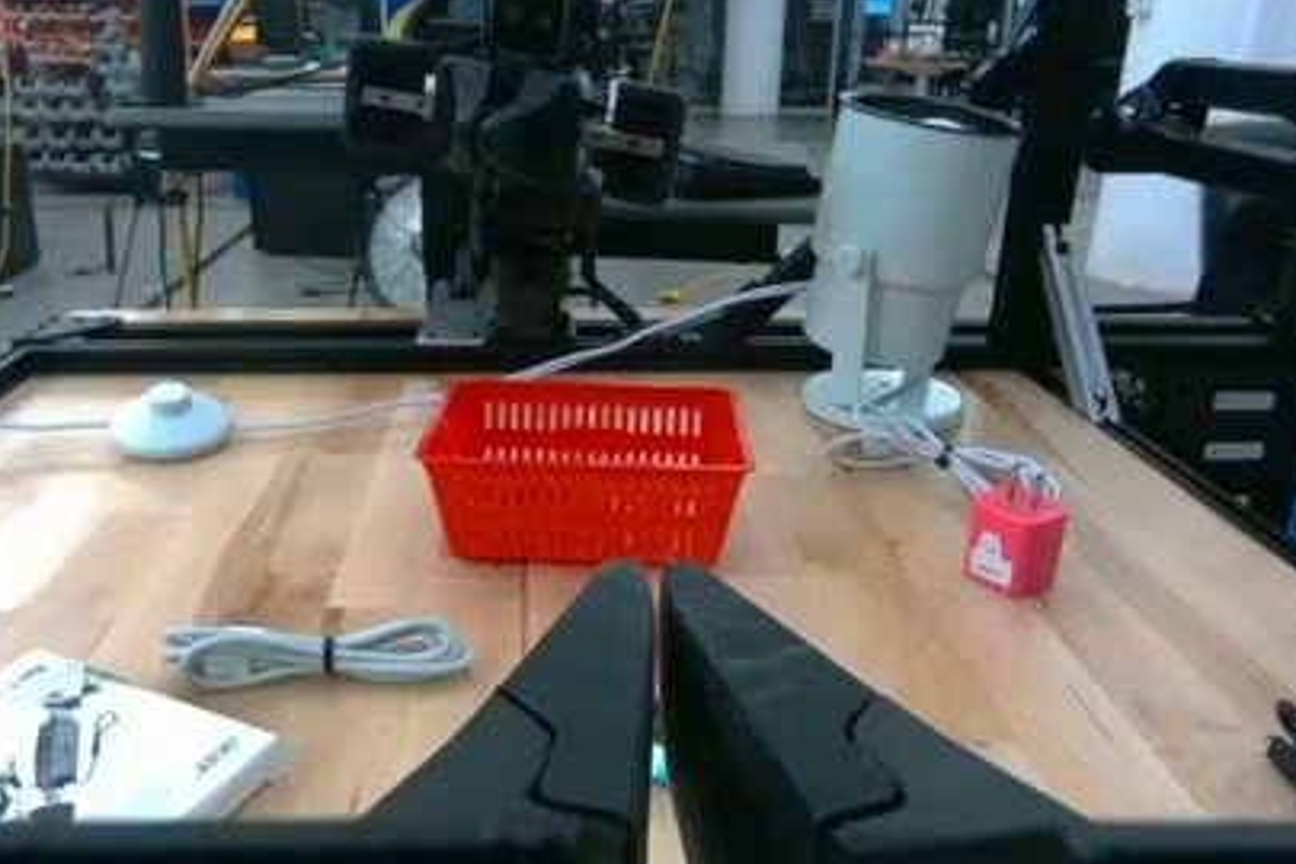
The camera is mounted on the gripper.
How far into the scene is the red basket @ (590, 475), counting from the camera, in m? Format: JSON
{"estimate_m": 0.491}
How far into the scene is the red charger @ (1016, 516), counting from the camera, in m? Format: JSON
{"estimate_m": 0.478}
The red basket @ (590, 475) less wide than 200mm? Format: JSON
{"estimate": true}
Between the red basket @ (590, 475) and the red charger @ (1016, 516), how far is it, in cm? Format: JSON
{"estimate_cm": 19.8}
